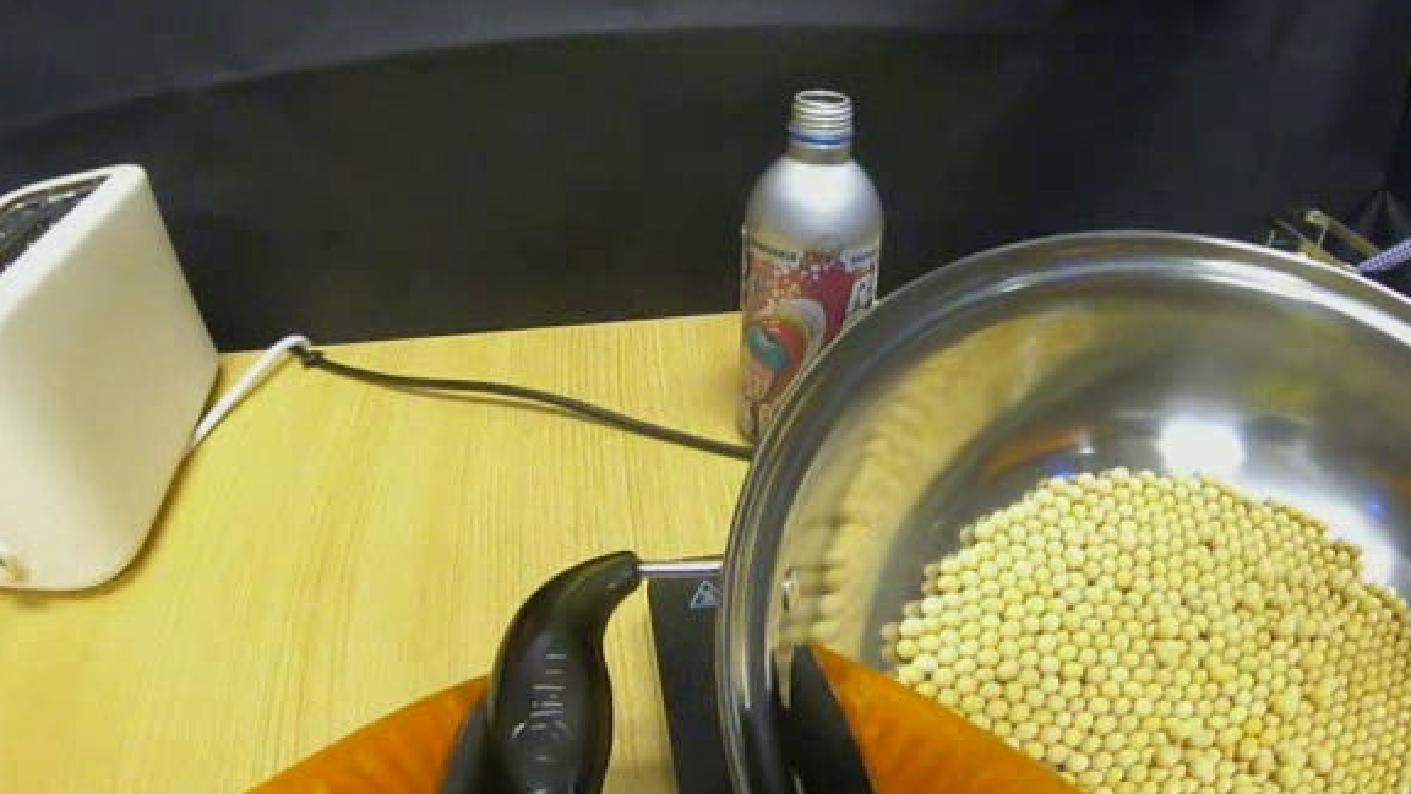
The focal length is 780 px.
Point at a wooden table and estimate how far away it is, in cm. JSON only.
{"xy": [290, 601], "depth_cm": 27.0}
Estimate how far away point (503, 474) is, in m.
0.344
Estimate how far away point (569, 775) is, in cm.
10.2
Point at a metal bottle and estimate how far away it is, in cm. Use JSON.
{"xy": [809, 268], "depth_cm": 30.5}
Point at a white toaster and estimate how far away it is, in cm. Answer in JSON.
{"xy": [28, 371], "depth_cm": 22.9}
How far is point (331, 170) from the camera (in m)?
0.484
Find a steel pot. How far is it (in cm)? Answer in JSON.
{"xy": [1223, 366], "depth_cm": 19.2}
